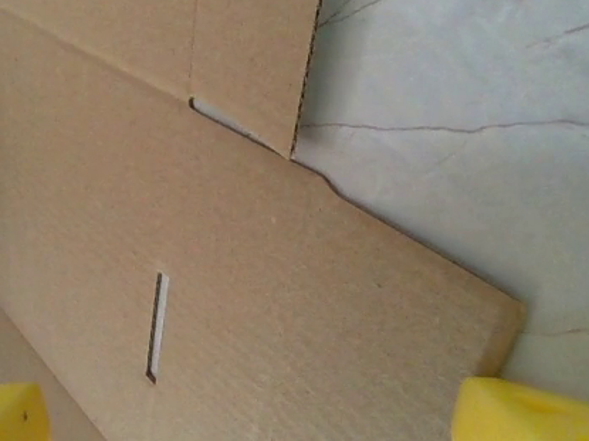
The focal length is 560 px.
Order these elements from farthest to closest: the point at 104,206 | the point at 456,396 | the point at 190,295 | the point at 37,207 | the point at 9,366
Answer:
1. the point at 9,366
2. the point at 37,207
3. the point at 104,206
4. the point at 190,295
5. the point at 456,396

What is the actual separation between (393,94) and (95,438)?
0.592ft

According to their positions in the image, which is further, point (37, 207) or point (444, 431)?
point (37, 207)

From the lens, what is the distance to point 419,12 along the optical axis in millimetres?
89

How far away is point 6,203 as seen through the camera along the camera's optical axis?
0.722 feet

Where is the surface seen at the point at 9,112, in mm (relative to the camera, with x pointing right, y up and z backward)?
(-107, 41, -199)

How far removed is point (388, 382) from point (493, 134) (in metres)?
0.05

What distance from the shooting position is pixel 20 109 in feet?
0.63

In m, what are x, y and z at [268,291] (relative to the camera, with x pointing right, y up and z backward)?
(-0.006, -0.016, -0.126)

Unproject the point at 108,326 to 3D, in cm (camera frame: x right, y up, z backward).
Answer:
(-6.2, -3.6, -18.2)

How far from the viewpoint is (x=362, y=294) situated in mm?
109

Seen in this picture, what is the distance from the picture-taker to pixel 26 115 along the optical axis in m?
0.19

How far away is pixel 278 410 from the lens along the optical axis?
0.13 meters

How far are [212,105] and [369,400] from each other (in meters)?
0.07

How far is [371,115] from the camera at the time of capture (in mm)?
99

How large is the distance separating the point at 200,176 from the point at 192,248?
0.02 metres

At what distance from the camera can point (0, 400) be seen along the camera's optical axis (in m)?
0.08

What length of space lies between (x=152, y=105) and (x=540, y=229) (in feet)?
0.31

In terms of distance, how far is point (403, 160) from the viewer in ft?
0.32

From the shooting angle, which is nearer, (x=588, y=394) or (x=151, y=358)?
(x=588, y=394)

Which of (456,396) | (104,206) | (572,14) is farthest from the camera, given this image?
(104,206)

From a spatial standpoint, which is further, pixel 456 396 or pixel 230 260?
pixel 230 260
